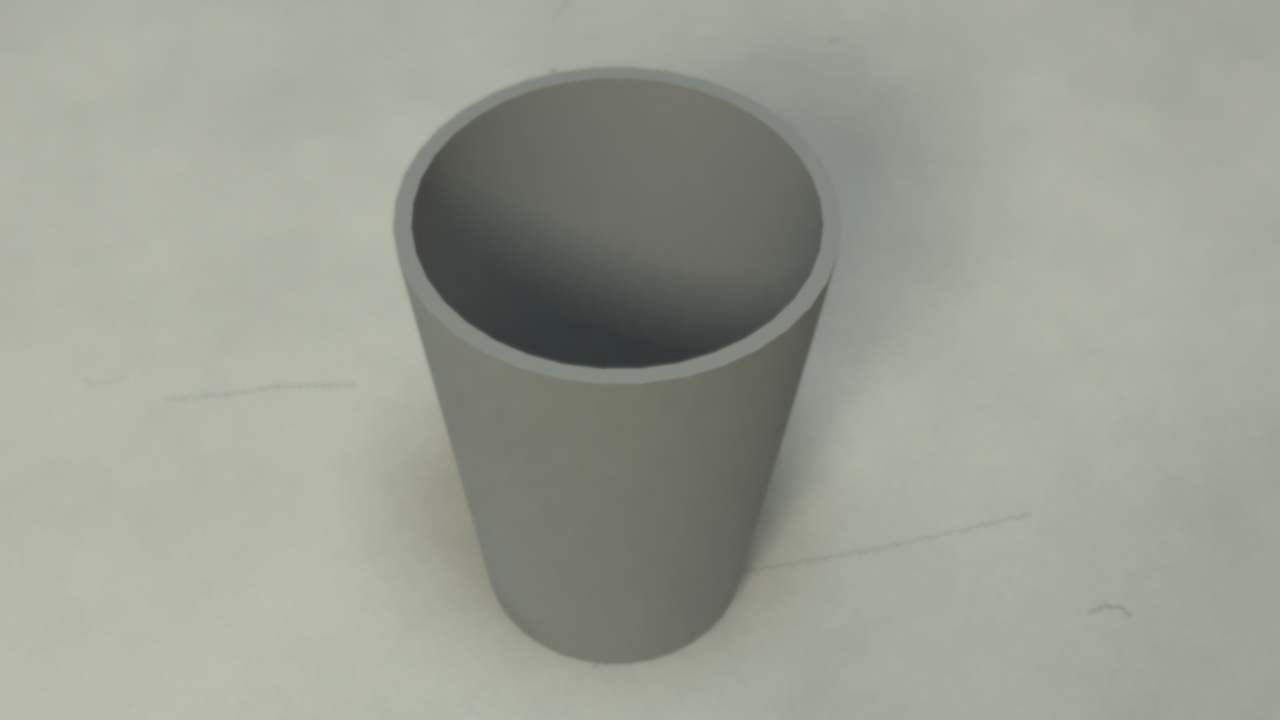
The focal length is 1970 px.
Question: What distance separates the cup located at column 616, row 277 from the camera, in mm?
Answer: 374

Question: How far into the scene is the surface at column 589, row 430, counting from the camera, in mm?
Answer: 309

Question: How far is the surface at column 594, row 353 from me, looking through this camera, in mm?
Answer: 386

Question: Which of the surface at column 589, row 340 or the surface at column 480, row 90 is the shorter distance from the camera?
Answer: surface at column 589, row 340

Question: Depth to the surface at column 599, row 516, please. (in mm)
Answer: 331

Question: If you stretched a string from the surface at column 589, row 340 straight to the cup located at column 616, row 277, how long would it be, in mm?
Answer: 16

Question: Find the depth of the surface at column 487, row 663. (in mm)
Answer: 377

Question: Can you tell how far the surface at column 776, row 342 is from the camera, in mm?
Answer: 306

